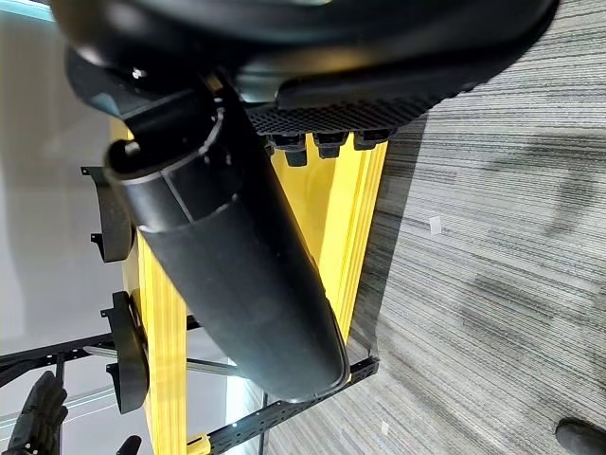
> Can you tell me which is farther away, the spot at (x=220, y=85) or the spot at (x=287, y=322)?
The more distant is the spot at (x=287, y=322).
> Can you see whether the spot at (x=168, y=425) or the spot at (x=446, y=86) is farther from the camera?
The spot at (x=168, y=425) is the farther one.
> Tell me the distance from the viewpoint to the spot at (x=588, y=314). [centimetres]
Roughly 48.0 centimetres.
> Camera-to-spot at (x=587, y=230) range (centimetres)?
Its depth is about 47.8 centimetres.
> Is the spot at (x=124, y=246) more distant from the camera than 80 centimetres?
No
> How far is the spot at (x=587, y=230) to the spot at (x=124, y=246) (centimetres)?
Roughly 74.9 centimetres in a straight line.
